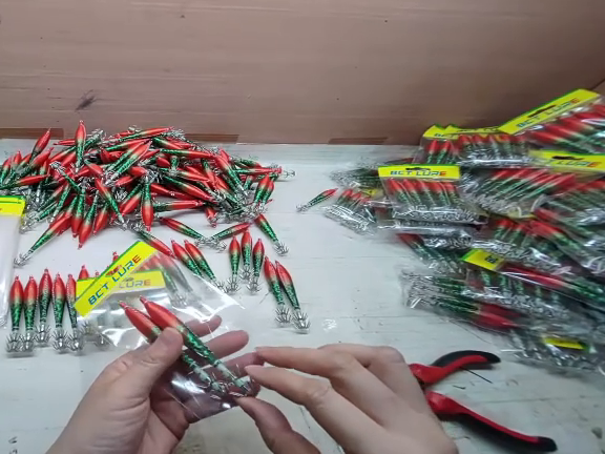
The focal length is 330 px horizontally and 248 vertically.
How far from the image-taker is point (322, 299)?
0.422 metres

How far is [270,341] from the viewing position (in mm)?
358

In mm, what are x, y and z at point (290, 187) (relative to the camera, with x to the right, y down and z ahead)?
(-20, -85, 577)

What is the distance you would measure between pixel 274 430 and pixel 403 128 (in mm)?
591

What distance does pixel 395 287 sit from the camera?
47.7 centimetres

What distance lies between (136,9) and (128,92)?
0.384 ft

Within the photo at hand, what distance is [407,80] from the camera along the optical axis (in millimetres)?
542

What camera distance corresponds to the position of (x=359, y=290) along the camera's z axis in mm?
452

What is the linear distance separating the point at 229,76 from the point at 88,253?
356mm

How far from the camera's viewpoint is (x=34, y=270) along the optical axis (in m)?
0.294

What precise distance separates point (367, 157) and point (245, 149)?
8.67 inches

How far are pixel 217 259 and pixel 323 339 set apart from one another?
5.91 inches

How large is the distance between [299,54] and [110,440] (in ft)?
1.758

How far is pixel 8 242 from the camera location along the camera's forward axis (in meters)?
0.289

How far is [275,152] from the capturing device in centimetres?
61.1

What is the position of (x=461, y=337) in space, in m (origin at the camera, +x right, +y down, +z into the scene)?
(0.148, 0.153, 0.461)

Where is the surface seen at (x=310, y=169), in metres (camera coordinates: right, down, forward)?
(0.010, -0.132, 0.634)

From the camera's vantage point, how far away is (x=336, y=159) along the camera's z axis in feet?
2.185
